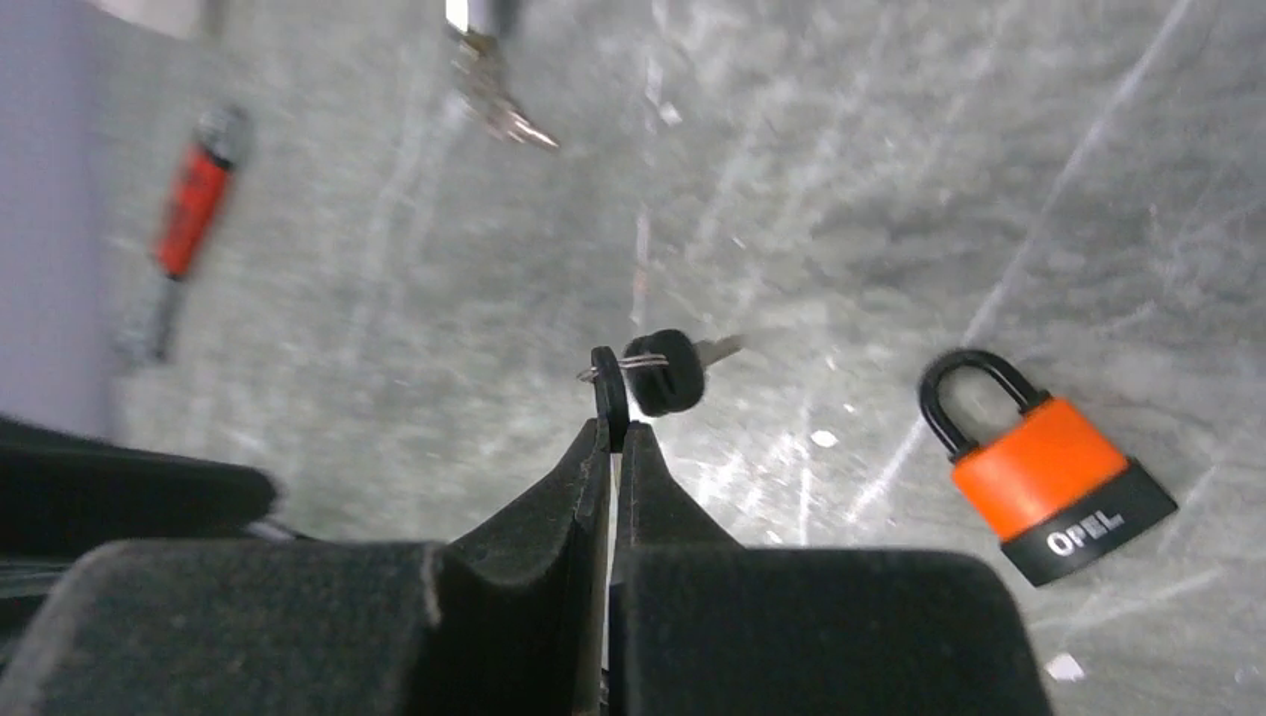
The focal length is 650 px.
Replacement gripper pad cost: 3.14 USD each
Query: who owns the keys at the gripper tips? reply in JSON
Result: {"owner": null, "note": "can't tell from the photo"}
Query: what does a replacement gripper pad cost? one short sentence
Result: A replacement gripper pad costs 3.14 USD.
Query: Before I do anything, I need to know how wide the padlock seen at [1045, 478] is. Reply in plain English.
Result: The width of the padlock seen at [1045, 478] is 4.2 centimetres.
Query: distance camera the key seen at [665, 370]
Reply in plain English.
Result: Seen from the camera, the key seen at [665, 370] lies at a depth of 15.1 centimetres.
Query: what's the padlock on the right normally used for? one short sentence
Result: It's used to lock things like gates, lockers or chests shut.
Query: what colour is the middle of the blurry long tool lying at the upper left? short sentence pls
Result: Its middle section is red.
